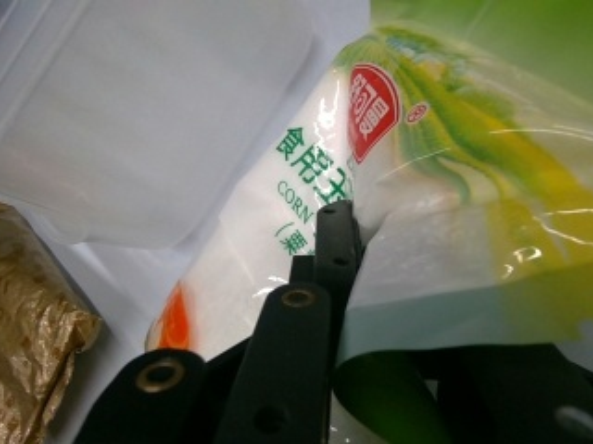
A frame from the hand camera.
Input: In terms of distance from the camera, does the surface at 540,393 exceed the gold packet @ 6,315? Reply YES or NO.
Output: NO
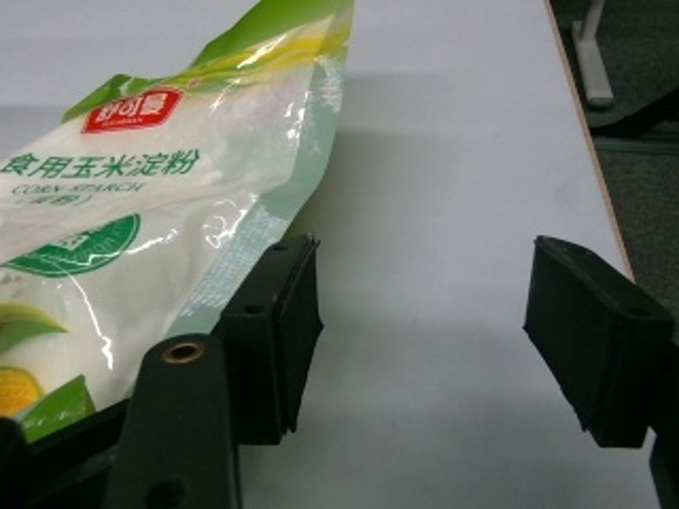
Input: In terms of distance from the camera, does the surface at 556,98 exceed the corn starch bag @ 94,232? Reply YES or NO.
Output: YES
